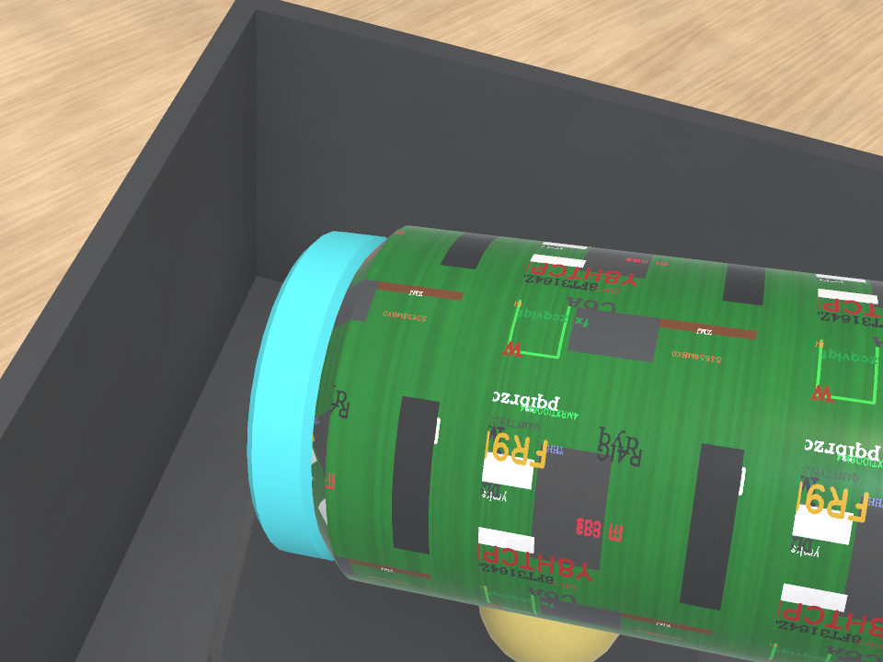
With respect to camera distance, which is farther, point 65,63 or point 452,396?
point 65,63

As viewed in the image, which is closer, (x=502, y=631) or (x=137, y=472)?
(x=502, y=631)

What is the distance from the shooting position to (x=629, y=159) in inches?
12.86

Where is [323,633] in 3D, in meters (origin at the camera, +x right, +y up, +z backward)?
(-0.030, -0.078, -0.286)

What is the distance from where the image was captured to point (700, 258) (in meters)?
0.35

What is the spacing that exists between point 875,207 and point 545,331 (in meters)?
0.15

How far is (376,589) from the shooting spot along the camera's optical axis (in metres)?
0.30

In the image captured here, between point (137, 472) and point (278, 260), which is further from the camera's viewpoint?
point (278, 260)

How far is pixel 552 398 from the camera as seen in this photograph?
21.5cm

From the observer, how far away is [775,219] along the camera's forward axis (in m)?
0.33

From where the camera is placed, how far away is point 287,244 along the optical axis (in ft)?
1.28

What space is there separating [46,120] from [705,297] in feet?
1.05

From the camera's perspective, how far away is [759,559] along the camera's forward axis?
0.677 ft

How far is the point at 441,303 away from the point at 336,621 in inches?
4.13

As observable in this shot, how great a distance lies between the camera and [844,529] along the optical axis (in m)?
0.20

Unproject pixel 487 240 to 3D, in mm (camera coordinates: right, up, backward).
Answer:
(10, 20, -247)

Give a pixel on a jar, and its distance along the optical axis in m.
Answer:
[582, 437], 0.213 m

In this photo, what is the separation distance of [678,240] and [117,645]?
206 mm
